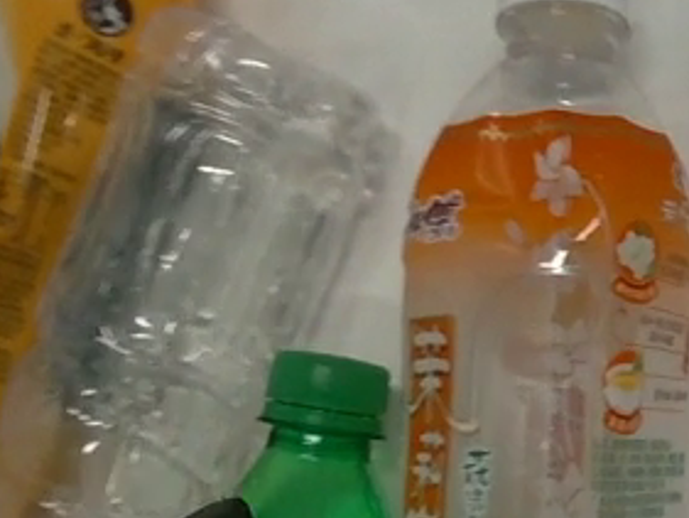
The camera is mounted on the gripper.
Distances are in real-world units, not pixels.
Point 182,347 and point 187,413: distance? Answer: 21 mm
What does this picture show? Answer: It shows a close-up of plastic bottles against a pale background, including a clear one, a green one and one with an orange and clear wrapper, with a yellow-orange item at the left.
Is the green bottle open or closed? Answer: Closed, with its cap on
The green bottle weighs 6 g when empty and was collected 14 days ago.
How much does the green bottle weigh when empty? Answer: 6 g
